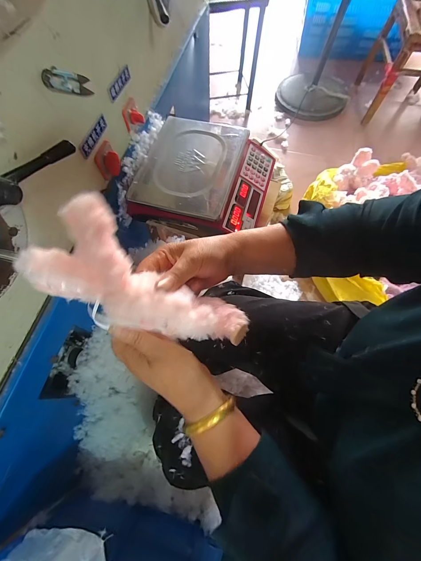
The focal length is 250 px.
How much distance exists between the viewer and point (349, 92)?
155.4 centimetres

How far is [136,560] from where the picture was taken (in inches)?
21.15

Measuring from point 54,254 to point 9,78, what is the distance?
265mm

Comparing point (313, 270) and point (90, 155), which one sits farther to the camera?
point (90, 155)

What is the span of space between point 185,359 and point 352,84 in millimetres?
2122

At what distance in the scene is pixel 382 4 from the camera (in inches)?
56.95

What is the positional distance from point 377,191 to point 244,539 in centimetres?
124.9

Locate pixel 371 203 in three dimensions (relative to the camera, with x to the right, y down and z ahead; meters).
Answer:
(0.208, -0.099, 0.323)

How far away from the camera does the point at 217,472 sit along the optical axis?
232mm

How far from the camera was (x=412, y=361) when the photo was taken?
0.181 metres

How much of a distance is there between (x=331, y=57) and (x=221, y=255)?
220.8cm

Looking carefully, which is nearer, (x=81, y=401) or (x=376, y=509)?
(x=376, y=509)

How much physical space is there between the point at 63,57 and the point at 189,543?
41.28 inches

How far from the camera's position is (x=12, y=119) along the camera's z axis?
1.110 ft

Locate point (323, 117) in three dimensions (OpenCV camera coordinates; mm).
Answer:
(663, -958, 1465)

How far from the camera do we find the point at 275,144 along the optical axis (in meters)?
1.382

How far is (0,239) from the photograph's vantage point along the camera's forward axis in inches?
13.18

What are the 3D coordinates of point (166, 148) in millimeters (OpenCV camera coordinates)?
(-110, -330, 622)

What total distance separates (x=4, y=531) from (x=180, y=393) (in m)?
0.539

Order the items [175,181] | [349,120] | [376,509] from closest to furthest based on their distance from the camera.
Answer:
[376,509]
[175,181]
[349,120]

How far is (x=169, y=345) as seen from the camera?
0.836ft

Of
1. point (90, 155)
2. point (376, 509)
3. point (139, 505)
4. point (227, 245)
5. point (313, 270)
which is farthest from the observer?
point (139, 505)

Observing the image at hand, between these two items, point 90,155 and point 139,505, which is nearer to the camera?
point 90,155
